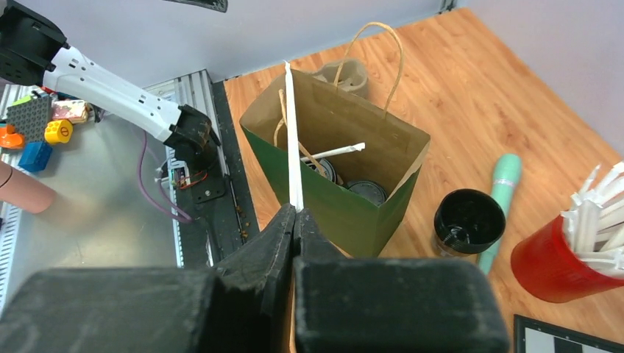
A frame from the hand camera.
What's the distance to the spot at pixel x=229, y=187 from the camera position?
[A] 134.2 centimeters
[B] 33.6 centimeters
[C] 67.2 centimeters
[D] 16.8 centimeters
C
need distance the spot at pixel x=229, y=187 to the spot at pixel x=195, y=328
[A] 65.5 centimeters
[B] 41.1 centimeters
A
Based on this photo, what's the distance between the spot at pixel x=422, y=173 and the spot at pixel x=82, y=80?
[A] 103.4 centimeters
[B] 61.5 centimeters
B
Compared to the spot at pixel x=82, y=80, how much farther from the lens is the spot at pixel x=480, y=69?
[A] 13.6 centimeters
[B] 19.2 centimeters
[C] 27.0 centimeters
C
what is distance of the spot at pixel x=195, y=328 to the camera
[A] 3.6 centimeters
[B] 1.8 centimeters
A
